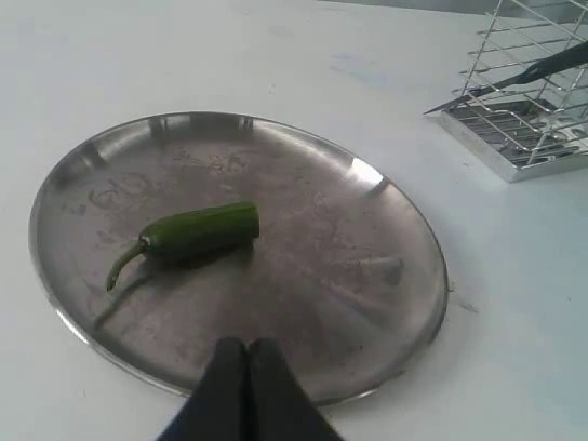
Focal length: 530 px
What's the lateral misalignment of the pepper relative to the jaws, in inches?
left: 1.0 inches

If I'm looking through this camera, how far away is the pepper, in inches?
12.3 inches

